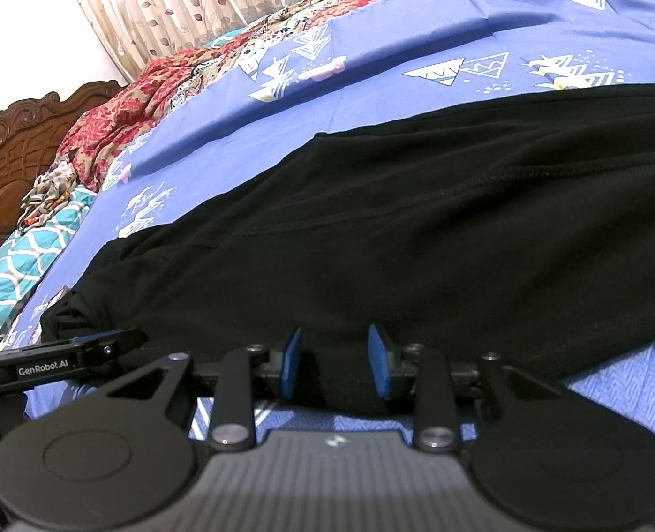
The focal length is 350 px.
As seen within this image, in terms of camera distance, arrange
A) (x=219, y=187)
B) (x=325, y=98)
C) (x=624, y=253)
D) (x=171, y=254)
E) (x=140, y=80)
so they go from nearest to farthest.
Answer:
(x=624, y=253) < (x=171, y=254) < (x=219, y=187) < (x=325, y=98) < (x=140, y=80)

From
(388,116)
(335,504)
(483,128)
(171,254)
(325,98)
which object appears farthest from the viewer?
(325,98)

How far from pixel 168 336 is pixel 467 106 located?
0.28m

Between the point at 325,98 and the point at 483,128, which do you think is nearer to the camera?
the point at 483,128

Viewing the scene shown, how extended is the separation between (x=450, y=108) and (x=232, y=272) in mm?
204

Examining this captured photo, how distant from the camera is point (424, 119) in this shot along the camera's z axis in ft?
0.79

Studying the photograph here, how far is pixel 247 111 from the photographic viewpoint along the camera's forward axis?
0.58 meters

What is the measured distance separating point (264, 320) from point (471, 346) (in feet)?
0.37

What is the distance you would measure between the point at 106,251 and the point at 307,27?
559mm

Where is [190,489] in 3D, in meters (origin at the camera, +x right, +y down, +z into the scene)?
(-0.021, 0.035, 0.043)

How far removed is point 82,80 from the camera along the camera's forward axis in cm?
111.7

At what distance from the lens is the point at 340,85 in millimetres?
505

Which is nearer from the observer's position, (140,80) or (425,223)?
(425,223)

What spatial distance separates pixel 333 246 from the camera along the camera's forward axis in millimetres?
202

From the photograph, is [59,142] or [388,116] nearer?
[388,116]

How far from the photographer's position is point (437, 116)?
0.24m

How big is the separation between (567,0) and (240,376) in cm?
66.5

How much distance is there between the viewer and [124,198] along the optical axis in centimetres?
69.2

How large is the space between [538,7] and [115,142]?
3.623 ft

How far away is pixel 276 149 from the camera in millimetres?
431

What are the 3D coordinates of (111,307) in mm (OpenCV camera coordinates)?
(-203, 41, 281)

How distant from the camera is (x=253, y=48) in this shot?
65.3 centimetres

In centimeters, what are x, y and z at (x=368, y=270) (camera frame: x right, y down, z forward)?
(2.1, 0.2, 17.6)
